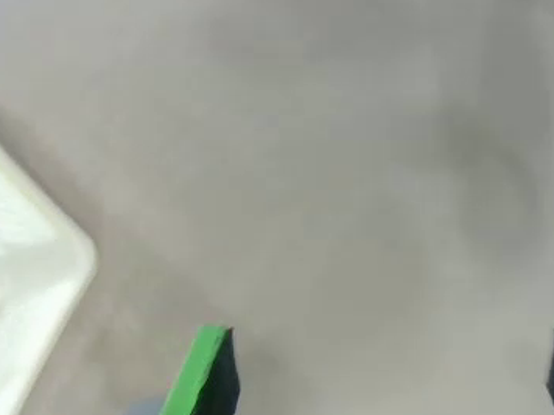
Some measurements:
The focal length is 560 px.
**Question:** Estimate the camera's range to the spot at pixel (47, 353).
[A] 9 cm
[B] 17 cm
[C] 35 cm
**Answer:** [C] 35 cm

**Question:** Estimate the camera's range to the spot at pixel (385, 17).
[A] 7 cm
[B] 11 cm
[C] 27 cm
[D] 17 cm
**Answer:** [C] 27 cm

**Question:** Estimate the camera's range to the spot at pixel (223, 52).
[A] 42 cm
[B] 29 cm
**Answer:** [B] 29 cm

